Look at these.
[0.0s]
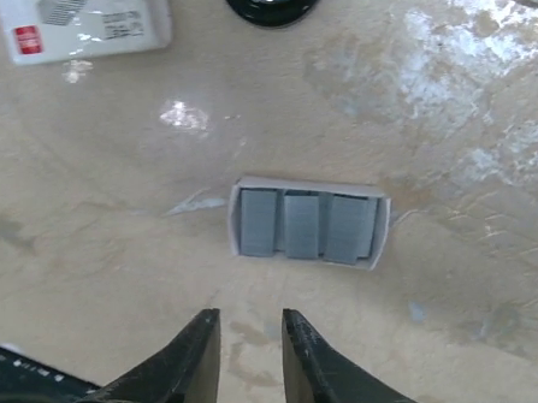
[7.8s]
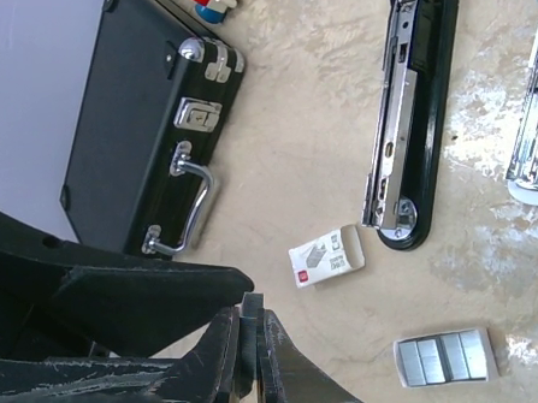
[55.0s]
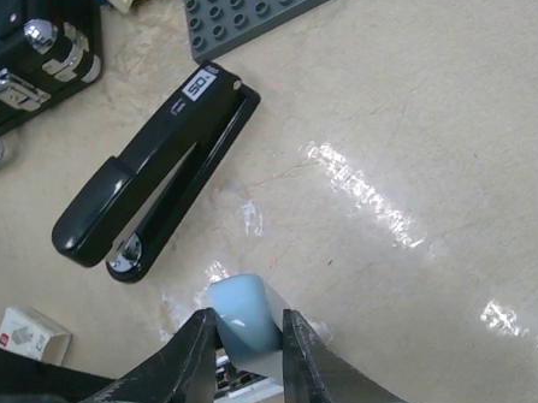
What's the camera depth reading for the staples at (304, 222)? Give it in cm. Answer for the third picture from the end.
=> approx. 17.7 cm
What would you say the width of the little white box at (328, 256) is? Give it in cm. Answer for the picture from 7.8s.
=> approx. 2.9 cm
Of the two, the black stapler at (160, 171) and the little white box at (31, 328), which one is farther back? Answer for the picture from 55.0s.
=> the little white box
